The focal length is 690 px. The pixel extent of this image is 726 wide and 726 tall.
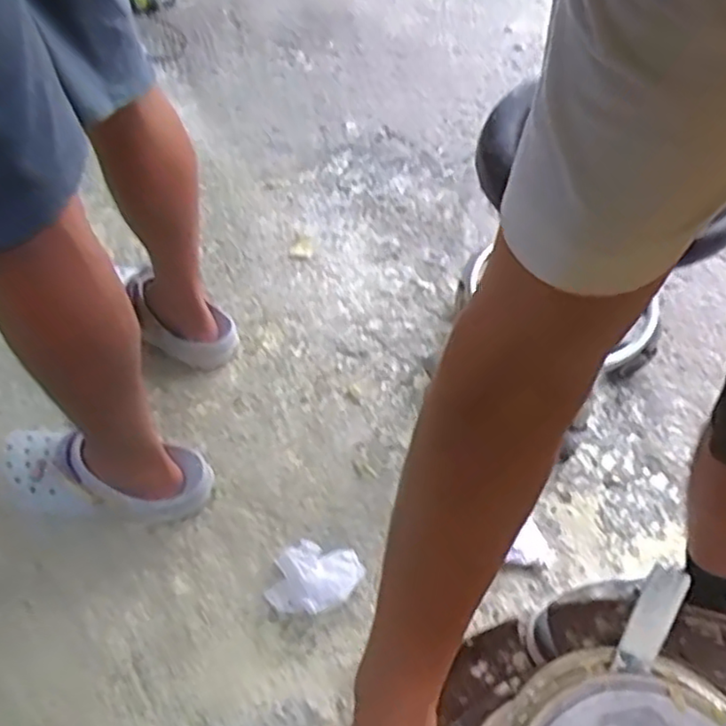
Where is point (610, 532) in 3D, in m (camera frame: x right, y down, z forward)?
(0.334, 0.230, 0.931)

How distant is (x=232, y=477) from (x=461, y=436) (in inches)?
25.92

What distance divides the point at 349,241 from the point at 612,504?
0.66 m

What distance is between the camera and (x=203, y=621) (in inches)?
32.95

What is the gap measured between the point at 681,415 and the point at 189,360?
2.448 ft

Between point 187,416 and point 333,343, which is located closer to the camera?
point 187,416

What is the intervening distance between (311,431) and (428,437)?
675mm

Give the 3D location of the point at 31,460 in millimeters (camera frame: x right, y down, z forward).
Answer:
(-435, 127, 902)

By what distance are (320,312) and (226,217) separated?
321 mm

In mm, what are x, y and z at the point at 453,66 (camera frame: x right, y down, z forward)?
(227, -750, 1738)

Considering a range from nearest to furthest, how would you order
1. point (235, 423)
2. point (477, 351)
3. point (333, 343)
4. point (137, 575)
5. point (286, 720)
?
1. point (477, 351)
2. point (286, 720)
3. point (137, 575)
4. point (235, 423)
5. point (333, 343)

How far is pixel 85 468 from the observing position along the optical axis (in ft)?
2.83

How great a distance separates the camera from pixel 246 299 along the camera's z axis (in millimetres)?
1182

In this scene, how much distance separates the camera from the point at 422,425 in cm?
36.8

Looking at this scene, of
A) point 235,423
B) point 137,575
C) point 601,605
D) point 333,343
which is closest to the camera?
point 601,605

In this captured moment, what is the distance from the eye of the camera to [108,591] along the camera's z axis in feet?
2.88

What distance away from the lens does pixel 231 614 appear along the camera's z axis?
84.2 cm

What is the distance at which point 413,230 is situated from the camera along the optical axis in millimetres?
1315

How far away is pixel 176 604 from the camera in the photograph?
0.85 meters

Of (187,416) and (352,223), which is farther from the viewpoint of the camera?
(352,223)

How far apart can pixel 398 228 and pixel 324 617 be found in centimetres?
74.9

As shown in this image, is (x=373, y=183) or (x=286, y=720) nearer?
(x=286, y=720)

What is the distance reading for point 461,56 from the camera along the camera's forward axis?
1.78 metres
